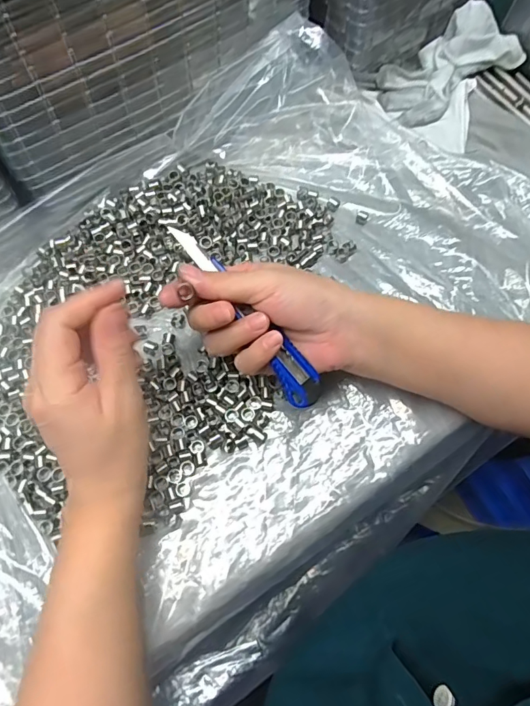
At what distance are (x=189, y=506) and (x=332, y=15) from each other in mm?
430

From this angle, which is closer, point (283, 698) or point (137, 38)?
point (283, 698)

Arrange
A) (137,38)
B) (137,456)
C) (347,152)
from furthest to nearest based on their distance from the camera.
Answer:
(347,152)
(137,38)
(137,456)

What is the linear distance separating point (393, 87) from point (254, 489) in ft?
1.294

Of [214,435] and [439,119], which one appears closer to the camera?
[214,435]

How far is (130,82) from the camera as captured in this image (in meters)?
0.338

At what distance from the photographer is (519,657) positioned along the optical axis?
0.204 meters

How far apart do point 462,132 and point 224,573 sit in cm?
43.3

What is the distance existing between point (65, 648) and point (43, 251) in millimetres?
290

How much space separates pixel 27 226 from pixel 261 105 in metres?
0.219

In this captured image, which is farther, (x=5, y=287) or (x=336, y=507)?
(x=5, y=287)

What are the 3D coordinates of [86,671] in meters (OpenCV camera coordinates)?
(-0.092, 0.164, 0.236)

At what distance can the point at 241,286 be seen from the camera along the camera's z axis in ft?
0.919

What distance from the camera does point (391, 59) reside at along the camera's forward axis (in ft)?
1.439

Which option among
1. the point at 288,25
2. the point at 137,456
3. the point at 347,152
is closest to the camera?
the point at 137,456

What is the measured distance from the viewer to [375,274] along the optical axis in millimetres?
389

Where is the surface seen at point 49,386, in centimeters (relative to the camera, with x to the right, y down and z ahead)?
(-10.6, 1.7, 22.5)

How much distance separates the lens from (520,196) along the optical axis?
390 mm

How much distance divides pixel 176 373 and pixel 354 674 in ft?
0.725

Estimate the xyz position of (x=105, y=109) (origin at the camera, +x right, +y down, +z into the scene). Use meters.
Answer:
(-0.120, -0.183, 0.343)

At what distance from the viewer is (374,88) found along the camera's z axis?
0.436m

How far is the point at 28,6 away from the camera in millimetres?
261

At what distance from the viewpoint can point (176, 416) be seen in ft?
1.111
